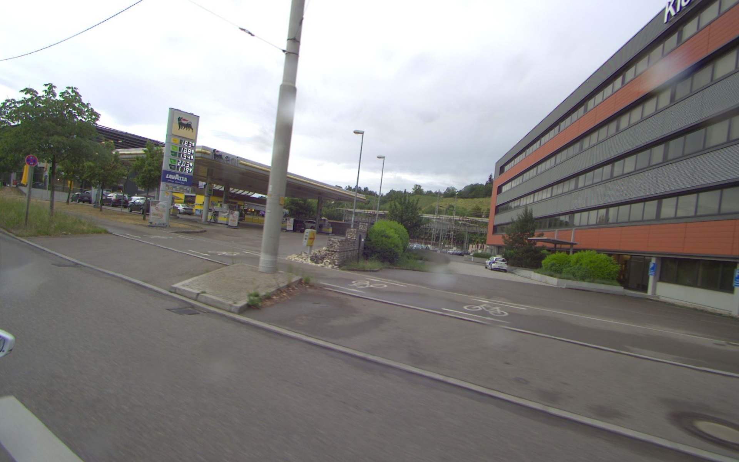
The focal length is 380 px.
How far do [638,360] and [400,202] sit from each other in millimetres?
49700

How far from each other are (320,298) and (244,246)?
1138 cm

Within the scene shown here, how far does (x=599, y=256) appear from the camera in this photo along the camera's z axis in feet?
99.8

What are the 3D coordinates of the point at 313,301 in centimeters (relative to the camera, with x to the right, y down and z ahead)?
(-125, 125, 823)

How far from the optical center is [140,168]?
2653 cm

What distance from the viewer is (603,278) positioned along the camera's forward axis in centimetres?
2957

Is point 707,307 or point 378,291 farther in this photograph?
point 707,307

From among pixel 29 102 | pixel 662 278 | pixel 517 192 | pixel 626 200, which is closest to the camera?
pixel 29 102

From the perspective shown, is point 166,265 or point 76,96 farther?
point 76,96

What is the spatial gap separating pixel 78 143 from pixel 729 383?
67.5 feet

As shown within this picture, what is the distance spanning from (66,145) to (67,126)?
2.95 ft

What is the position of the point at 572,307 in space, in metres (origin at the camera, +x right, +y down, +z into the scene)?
(6.42, 2.03, 12.13)

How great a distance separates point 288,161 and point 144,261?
5.12 metres

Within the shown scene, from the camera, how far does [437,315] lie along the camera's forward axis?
803cm

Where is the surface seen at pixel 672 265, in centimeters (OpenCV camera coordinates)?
(2063, 158, 2602)

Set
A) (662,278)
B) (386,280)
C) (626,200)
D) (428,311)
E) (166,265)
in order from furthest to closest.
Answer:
(626,200), (662,278), (386,280), (166,265), (428,311)

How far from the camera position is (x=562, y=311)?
34.1 feet

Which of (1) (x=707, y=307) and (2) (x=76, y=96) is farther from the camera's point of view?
(1) (x=707, y=307)

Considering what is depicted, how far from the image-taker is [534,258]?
42.9 m

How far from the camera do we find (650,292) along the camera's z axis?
1066 inches

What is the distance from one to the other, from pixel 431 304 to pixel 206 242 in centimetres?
1303

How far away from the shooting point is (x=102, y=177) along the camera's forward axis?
30.5 metres

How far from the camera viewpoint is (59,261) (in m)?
10.0
